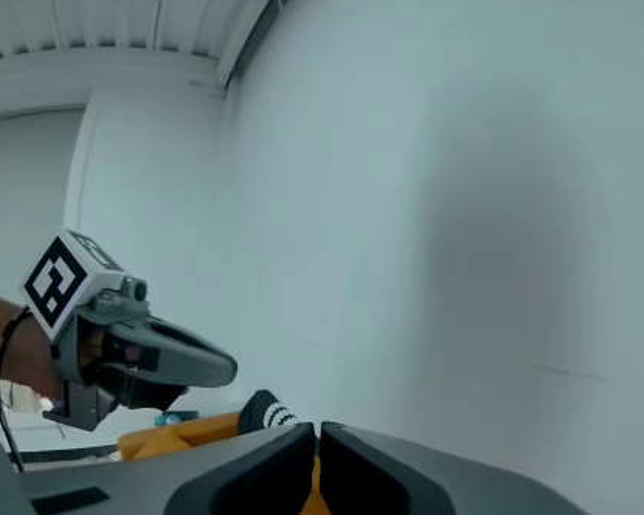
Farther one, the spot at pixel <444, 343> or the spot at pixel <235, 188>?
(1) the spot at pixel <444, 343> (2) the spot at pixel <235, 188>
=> 2
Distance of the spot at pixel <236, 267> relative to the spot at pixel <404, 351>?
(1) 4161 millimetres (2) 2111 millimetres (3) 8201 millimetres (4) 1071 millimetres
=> 4
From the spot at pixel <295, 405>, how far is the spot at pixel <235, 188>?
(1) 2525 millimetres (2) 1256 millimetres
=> 2
